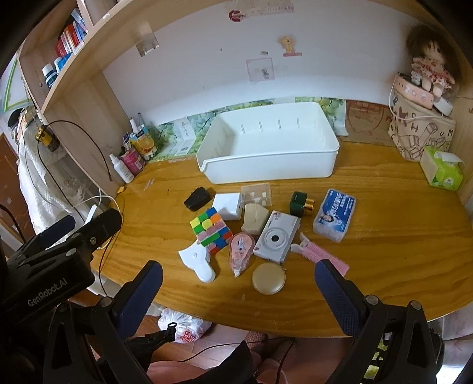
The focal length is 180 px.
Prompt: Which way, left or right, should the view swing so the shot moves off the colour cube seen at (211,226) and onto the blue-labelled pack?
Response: Right.

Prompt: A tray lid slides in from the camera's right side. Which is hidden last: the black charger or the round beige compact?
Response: The black charger.

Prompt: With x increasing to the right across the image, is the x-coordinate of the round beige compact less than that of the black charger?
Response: No.

